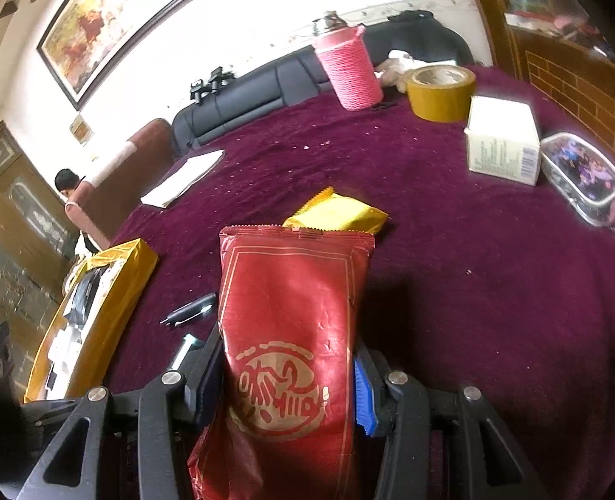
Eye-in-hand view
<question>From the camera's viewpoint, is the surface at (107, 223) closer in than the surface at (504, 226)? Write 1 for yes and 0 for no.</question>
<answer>0</answer>
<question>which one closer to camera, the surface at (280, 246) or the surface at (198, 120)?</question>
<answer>the surface at (280, 246)</answer>
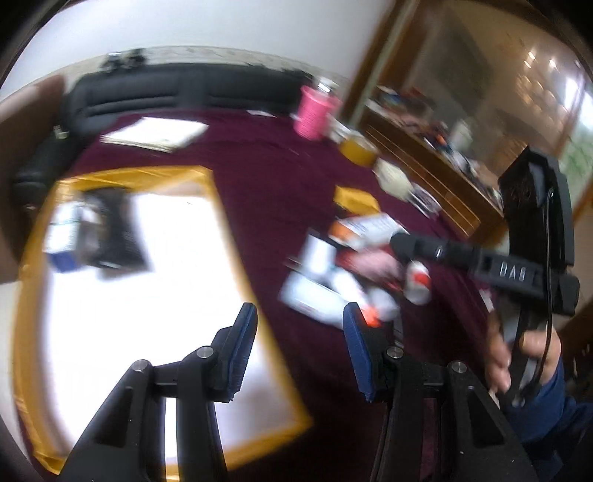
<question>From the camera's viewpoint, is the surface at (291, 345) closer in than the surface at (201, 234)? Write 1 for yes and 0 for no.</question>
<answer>1</answer>
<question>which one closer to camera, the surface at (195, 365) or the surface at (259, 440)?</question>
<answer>the surface at (195, 365)</answer>
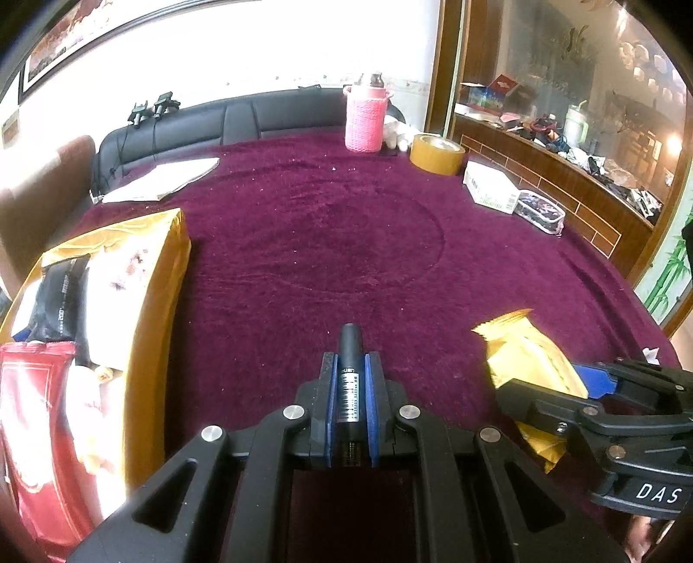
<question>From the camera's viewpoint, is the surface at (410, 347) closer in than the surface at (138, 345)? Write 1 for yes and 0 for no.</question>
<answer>0</answer>
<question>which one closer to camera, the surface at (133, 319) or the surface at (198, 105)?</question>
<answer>the surface at (133, 319)</answer>
